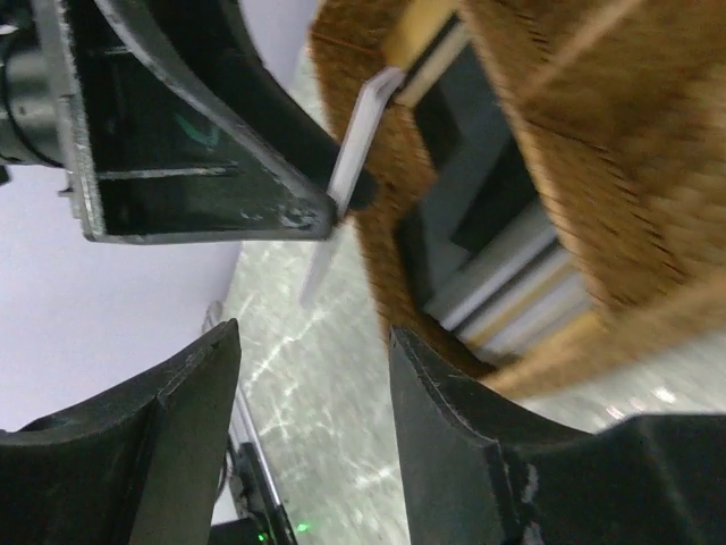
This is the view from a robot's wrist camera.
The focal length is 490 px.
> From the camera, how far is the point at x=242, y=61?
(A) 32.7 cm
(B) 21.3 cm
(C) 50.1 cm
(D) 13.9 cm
B
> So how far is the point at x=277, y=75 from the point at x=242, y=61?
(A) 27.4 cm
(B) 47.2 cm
A
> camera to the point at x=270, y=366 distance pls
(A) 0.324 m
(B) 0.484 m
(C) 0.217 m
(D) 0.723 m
B
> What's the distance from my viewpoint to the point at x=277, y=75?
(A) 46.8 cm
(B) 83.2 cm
A
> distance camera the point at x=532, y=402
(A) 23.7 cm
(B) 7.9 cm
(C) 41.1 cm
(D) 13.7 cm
A
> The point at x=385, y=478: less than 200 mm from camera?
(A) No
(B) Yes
A
